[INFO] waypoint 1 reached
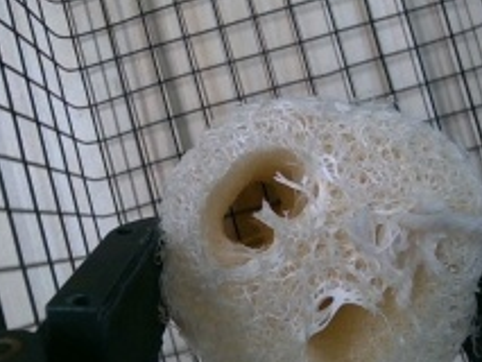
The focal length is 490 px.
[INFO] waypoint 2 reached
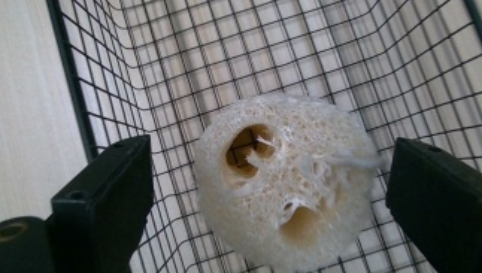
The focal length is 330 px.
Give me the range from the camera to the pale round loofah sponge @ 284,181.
roughly 0.109 metres
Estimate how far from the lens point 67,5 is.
roughly 0.198 metres
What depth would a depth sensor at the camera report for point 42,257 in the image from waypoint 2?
roughly 0.054 metres
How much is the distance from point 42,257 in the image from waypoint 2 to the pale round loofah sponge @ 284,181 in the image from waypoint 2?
roughly 0.073 metres
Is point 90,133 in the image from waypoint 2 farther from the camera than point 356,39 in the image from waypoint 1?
nope
